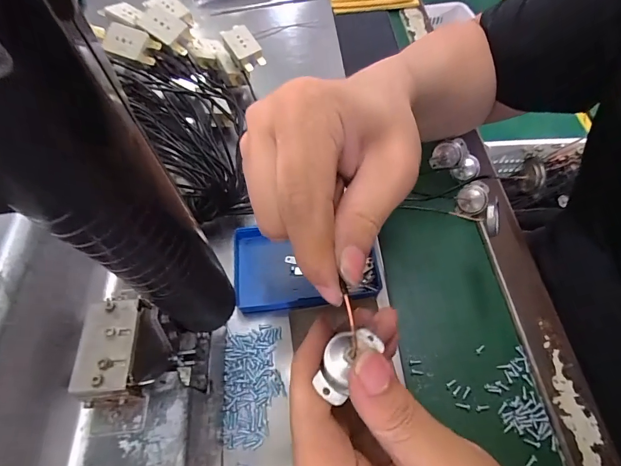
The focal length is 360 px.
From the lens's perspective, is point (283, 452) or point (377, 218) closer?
point (377, 218)

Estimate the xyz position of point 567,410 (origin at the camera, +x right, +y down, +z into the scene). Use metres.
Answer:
(0.188, 0.129, 0.262)

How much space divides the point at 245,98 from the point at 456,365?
36.6cm

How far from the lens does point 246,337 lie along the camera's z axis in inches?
10.83

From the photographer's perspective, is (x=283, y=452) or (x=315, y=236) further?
(x=283, y=452)

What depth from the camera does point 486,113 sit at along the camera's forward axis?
0.339 m

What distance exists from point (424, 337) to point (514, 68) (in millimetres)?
237

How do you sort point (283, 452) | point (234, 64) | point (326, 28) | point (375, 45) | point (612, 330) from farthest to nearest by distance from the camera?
point (375, 45), point (326, 28), point (234, 64), point (612, 330), point (283, 452)

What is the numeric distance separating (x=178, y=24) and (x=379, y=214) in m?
0.301

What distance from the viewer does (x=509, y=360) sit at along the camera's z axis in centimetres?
28.2

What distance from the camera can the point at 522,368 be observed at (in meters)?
0.277

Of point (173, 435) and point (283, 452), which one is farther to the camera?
point (283, 452)

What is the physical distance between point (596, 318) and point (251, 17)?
1.827 feet

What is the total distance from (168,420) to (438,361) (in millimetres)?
200

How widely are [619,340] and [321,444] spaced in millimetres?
264

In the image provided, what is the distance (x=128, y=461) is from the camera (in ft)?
0.557

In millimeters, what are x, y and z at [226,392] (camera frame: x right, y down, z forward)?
(-58, 111, 255)

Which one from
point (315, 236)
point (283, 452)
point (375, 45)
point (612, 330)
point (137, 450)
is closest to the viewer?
point (315, 236)

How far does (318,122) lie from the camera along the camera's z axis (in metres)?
0.140

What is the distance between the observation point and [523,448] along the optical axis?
9.90 inches

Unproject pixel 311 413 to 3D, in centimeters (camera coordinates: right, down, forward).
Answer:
(0.1, 6.8, 13.7)

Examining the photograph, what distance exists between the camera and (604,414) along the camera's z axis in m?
0.258

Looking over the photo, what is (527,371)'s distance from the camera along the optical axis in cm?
27.6
